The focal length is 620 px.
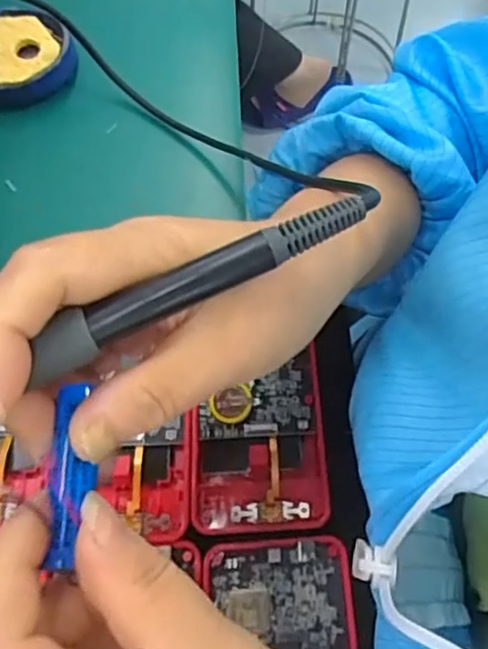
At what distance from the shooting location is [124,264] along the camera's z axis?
18.3cm

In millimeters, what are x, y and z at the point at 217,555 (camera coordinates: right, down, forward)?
(-11, 97, 296)

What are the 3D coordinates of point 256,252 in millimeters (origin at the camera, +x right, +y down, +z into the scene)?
(4, -23, 187)

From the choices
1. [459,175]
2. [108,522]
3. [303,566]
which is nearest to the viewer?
[108,522]

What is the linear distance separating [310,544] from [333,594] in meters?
0.021

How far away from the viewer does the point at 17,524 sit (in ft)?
0.578

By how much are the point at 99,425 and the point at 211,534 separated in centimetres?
12.5

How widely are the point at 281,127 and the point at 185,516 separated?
108.4cm

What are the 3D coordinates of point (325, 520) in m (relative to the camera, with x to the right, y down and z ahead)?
(0.037, 0.083, 0.297)

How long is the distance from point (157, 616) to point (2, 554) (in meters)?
0.042

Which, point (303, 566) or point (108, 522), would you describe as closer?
point (108, 522)

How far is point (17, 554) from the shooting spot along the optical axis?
0.172m

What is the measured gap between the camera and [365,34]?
1350mm

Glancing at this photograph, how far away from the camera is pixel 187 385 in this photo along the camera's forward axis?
197 millimetres

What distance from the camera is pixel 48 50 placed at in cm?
39.2

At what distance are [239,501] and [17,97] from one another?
0.929 feet

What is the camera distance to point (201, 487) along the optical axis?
0.304m

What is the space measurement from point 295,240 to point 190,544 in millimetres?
165

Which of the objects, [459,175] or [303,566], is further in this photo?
[303,566]

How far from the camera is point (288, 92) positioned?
1.166 meters

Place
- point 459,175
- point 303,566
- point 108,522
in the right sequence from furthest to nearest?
1. point 303,566
2. point 459,175
3. point 108,522

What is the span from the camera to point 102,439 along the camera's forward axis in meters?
0.190
